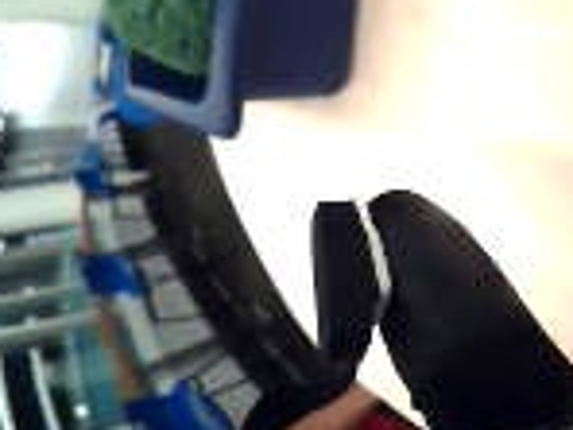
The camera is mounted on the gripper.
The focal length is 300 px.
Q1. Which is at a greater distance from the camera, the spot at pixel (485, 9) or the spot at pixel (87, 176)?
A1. The spot at pixel (87, 176).

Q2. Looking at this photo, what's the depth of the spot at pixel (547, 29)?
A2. 8.4 centimeters.

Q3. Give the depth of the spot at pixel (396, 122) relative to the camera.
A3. 16.4 centimeters.

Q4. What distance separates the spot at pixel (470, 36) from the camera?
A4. 11.3 centimeters.

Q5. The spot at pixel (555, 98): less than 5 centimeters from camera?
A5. No.

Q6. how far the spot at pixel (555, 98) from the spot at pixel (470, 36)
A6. 5.4 centimeters.

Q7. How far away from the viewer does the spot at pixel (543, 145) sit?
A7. 10.7 centimeters.

